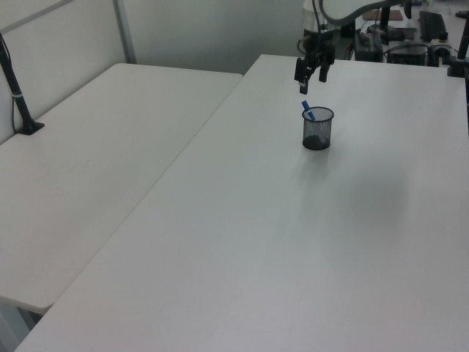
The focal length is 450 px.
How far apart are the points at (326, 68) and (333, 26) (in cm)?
15.2
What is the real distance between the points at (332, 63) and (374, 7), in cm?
31.7
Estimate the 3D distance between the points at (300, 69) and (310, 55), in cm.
4.3
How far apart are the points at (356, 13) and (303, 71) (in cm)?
22.8
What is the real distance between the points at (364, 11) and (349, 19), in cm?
3.6
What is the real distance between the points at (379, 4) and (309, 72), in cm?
28.7
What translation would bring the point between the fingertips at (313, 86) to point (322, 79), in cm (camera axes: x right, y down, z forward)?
3.0, -2.5, 2.0
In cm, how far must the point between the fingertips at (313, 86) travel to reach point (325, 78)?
4.7
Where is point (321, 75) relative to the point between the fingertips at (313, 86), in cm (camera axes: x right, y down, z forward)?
2.6, -3.6, 1.6
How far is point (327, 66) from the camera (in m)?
1.226
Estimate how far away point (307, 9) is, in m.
1.086
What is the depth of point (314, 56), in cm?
115.7
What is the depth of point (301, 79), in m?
1.161
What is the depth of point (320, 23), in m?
1.087
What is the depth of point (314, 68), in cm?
116.9
